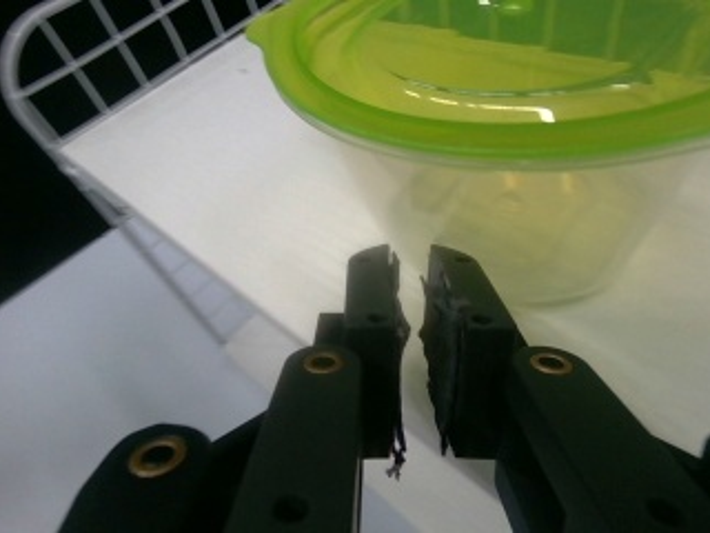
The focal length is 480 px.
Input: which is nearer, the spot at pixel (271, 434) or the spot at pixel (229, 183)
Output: spot at pixel (271, 434)
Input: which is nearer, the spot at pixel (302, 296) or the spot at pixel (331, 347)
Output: spot at pixel (331, 347)
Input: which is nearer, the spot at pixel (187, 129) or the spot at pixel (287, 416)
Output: spot at pixel (287, 416)
